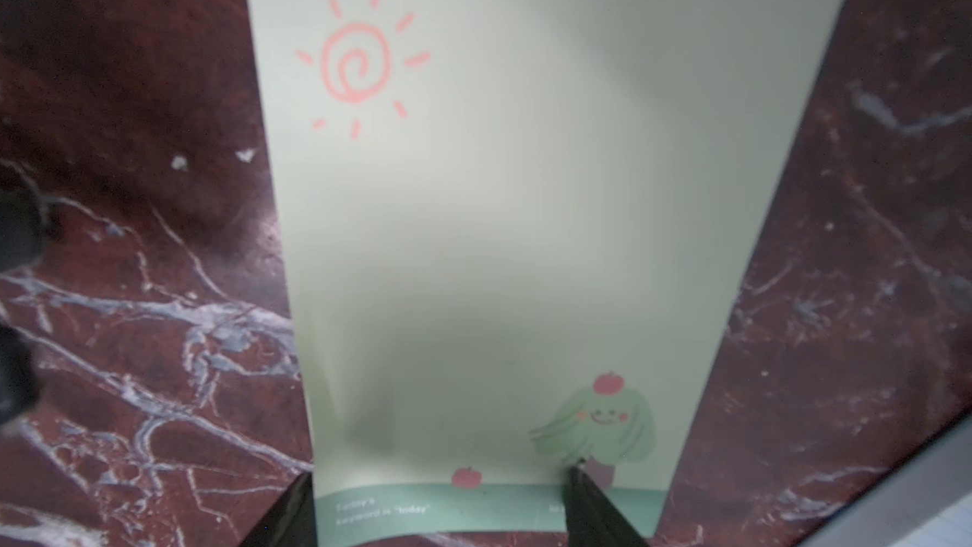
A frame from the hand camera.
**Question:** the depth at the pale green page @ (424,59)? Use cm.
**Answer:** 6.2

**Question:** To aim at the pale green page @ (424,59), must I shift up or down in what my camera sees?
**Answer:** up

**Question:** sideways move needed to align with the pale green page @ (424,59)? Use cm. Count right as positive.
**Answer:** -0.3

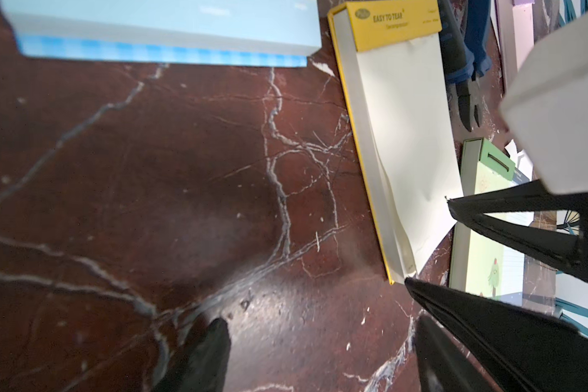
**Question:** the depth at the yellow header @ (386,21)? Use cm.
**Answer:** 14.3

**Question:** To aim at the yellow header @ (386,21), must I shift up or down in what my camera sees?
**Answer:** up

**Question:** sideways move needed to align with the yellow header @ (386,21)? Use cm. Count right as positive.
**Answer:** +3.4

